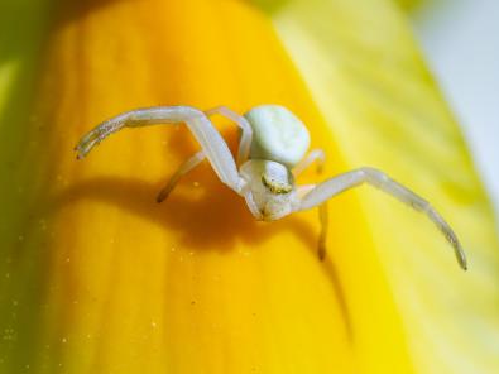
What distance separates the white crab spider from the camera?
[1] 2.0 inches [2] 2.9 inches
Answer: [2] 2.9 inches
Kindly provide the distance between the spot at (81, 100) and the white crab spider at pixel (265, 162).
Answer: 0.3 inches
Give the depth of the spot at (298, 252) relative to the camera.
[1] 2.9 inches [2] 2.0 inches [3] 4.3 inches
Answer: [1] 2.9 inches
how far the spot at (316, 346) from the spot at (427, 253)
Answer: 0.6 inches
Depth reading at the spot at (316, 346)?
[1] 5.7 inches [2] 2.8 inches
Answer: [2] 2.8 inches
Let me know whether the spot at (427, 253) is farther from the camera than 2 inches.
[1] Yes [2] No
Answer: [1] Yes
